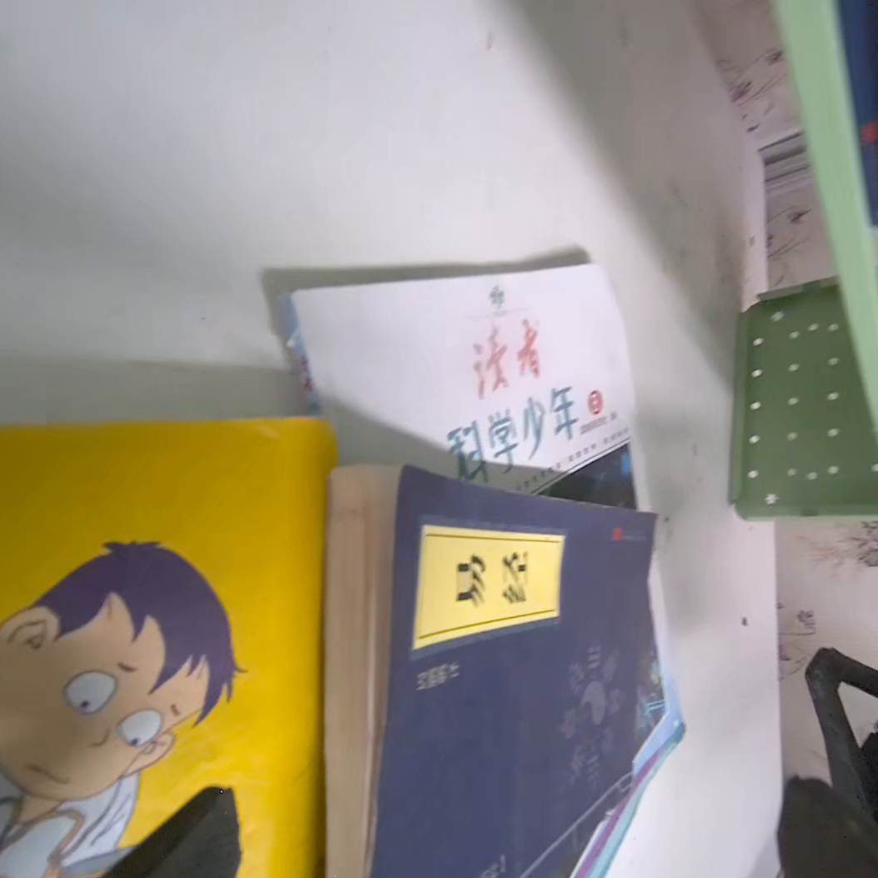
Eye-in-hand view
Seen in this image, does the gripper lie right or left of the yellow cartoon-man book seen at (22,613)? Right
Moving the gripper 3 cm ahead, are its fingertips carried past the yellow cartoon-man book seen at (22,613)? Yep
